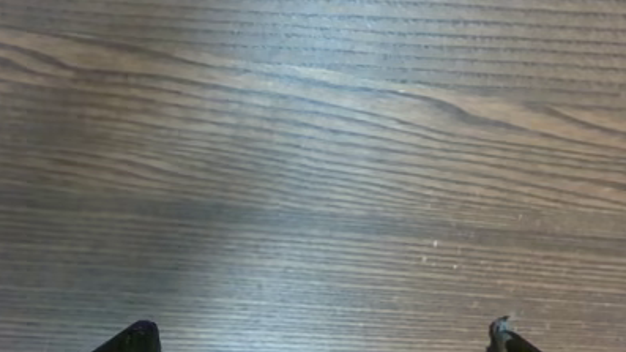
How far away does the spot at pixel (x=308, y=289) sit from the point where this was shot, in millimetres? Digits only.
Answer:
279
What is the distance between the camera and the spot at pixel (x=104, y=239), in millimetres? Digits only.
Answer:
254
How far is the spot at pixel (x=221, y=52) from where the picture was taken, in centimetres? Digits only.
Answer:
24.6
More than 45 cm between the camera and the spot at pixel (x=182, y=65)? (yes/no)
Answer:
no
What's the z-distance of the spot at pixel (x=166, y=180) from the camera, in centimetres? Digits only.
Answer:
25.3
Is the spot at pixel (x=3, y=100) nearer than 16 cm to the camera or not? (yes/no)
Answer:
no
